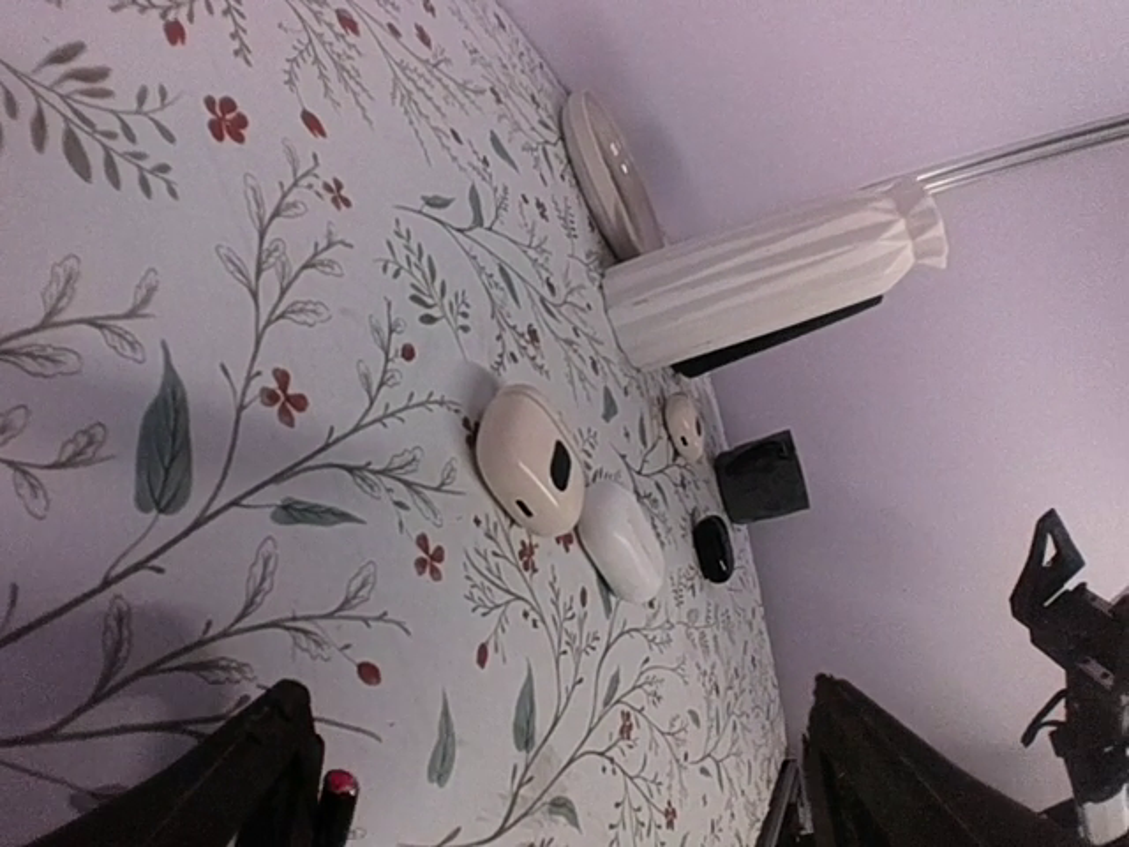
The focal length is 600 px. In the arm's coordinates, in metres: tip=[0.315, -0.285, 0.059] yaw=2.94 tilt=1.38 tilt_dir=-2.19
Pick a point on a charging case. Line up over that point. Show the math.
Charging case: pixel (713, 547)
Spot straight below the gripper: (327, 724)
Error right in the picture ≈ 0.330 m
Error up in the picture ≈ 0.181 m
Picture right, in the arm's axes = (cos(yaw), sin(yaw)) = (cos(2.94), sin(2.94)) = (-0.980, 0.200)
Picture up, in the arm's axes = (-sin(yaw), cos(yaw)) = (-0.200, -0.980)
Move = error right · picture right + error up · picture up = 0.330 · (-0.980, 0.200) + 0.181 · (-0.200, -0.980) = (-0.360, -0.111) m
Goal = tip + move = (0.315, -0.285) + (-0.360, -0.111) = (-0.045, -0.396) m
Distance to move = √((-0.360)² + (-0.111)²) = 0.377 m
Already lined up (within 0.02 m)? 0.377 ≥ 0.02, so no
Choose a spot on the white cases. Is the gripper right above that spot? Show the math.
White cases: pixel (530, 459)
Spot straight below the gripper: (327, 724)
Error right in the picture ≈ 0.046 m
Error up in the picture ≈ 0.093 m
Picture right, in the arm's axes = (cos(yaw), sin(yaw)) = (cos(2.94), sin(2.94)) = (-0.980, 0.200)
Picture up, in the arm's axes = (-sin(yaw), cos(yaw)) = (-0.200, -0.980)
Move = error right · picture right + error up · picture up = 0.046 · (-0.980, 0.200) + 0.093 · (-0.200, -0.980) = (-0.064, -0.082) m
Goal = tip + move = (0.315, -0.285) + (-0.064, -0.082) = (0.251, -0.367) m
Distance to move = √((-0.064)² + (-0.082)²) = 0.104 m
Lined up (within 0.02 m)? 0.104 ≥ 0.02, so no
